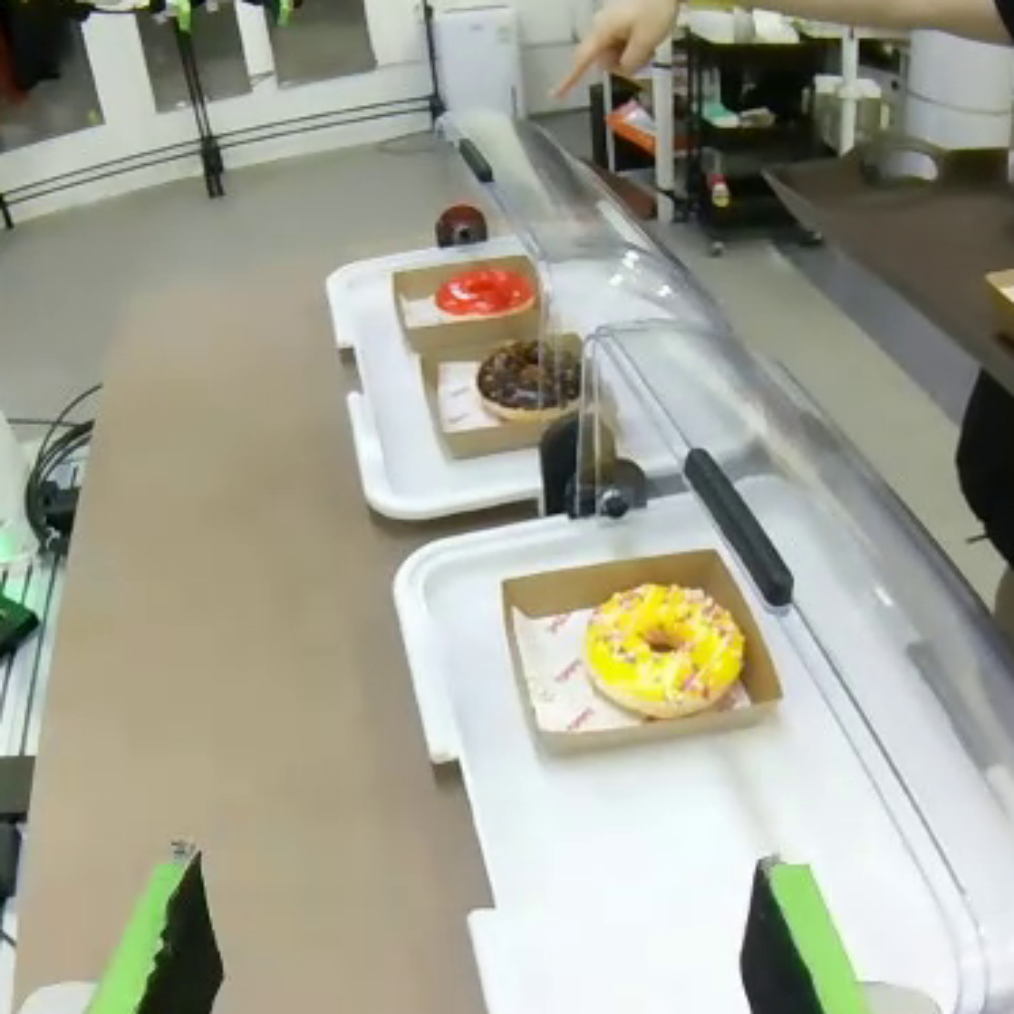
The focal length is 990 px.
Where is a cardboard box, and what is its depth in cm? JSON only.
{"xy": [572, 588], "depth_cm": 62.2}
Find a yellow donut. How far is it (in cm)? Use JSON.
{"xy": [661, 642], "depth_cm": 57.9}
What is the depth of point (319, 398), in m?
0.875
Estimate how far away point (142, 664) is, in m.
0.657
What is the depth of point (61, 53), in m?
3.518
